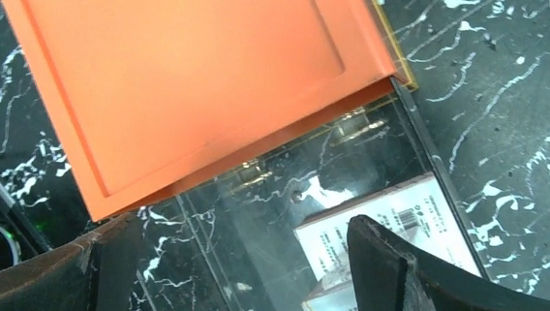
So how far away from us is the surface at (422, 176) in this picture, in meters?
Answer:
0.208
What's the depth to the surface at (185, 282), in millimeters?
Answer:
379
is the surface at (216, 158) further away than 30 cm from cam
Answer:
no
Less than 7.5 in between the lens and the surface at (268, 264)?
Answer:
no
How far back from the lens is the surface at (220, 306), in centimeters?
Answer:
36.7
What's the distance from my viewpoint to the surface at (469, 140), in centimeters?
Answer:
27.9
